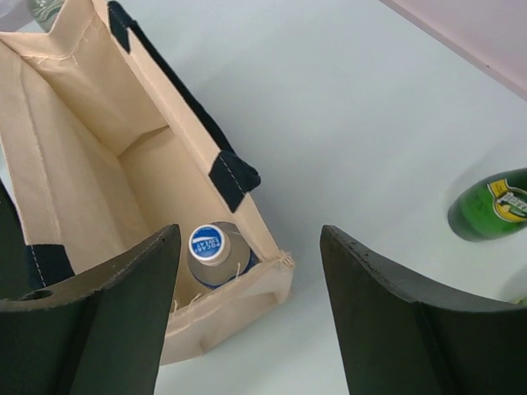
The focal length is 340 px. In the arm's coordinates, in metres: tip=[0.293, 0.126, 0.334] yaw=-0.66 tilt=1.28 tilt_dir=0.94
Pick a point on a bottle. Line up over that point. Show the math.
Bottle: at (489, 211)
Spot straight below the gripper: (260, 263)
Error right in the image ≈ 0.240 m
Error up in the image ≈ 0.080 m
Image right, in the arm's axes = (cos(yaw), sin(yaw)) = (cos(-0.66), sin(-0.66)) = (0.790, -0.613)
Image up, in the arm's axes = (-sin(yaw), cos(yaw)) = (0.613, 0.790)
Move = error right · image right + error up · image up = 0.240 · (0.790, -0.613) + 0.080 · (0.613, 0.790) = (0.239, -0.084) m
New position = tip + move = (0.293, 0.126) + (0.239, -0.084) = (0.532, 0.042) m
Distance to move = √(0.239² + (-0.084)²) = 0.253 m
Lined up to begin with (within 0.02 m)? 0.253 ≥ 0.02, so no
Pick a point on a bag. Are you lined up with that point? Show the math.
Bag: at (116, 156)
Spot straight below the gripper: (260, 263)
Error right in the image ≈ -0.238 m
Error up in the image ≈ 0.214 m
Image right, in the arm's axes = (cos(yaw), sin(yaw)) = (cos(-0.66), sin(-0.66)) = (0.790, -0.613)
Image up, in the arm's axes = (-sin(yaw), cos(yaw)) = (0.613, 0.790)
Move = error right · image right + error up · image up = -0.238 · (0.790, -0.613) + 0.214 · (0.613, 0.790) = (-0.057, 0.315) m
New position = tip + move = (0.293, 0.126) + (-0.057, 0.315) = (0.236, 0.441) m
Distance to move = √((-0.057)² + 0.315²) = 0.320 m
Lined up (within 0.02 m)? 0.320 ≥ 0.02, so no
